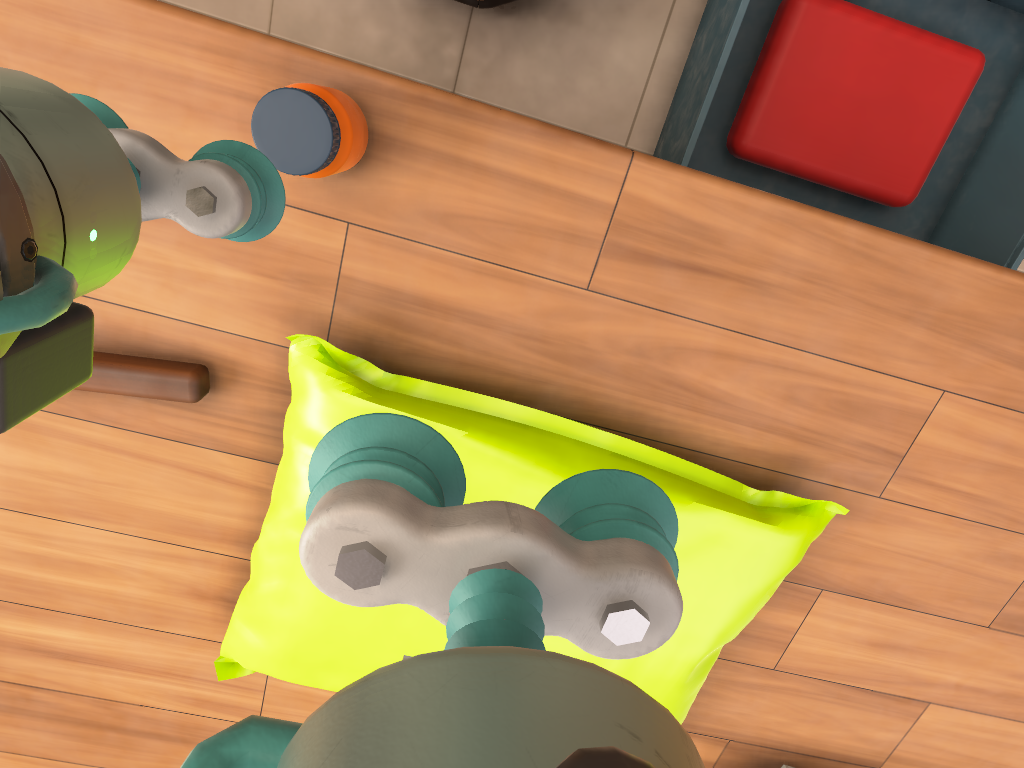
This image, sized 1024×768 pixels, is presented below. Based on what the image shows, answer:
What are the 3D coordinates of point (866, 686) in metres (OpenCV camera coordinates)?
(0.411, 0.350, 0.706)

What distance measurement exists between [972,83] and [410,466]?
4.478 ft

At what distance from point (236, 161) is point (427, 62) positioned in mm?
1060

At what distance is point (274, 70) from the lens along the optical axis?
0.447 metres

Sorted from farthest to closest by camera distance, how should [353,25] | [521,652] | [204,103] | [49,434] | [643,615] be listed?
[353,25], [49,434], [204,103], [643,615], [521,652]

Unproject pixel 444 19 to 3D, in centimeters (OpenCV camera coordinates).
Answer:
(-12.0, -64.9, 108.5)

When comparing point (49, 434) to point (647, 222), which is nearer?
point (647, 222)

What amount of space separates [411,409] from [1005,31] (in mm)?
1324

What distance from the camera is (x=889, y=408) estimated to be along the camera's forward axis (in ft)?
1.853

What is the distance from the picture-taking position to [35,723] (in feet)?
2.320

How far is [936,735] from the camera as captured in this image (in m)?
0.741

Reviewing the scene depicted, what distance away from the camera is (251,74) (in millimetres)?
448

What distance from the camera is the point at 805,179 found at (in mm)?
1152

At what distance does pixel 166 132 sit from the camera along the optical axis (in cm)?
46.2

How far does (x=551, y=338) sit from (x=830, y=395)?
264 mm

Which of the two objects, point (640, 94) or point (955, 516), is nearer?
point (955, 516)

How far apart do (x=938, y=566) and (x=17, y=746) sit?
3.487 feet

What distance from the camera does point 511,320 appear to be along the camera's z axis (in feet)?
1.724

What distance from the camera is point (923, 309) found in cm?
52.8

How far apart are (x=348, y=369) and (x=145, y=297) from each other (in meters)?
0.186

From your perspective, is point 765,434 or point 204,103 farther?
point 765,434

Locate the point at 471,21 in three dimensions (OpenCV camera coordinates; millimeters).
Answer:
(-72, -647, 1087)

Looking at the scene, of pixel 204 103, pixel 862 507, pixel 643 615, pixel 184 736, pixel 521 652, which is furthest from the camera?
pixel 184 736
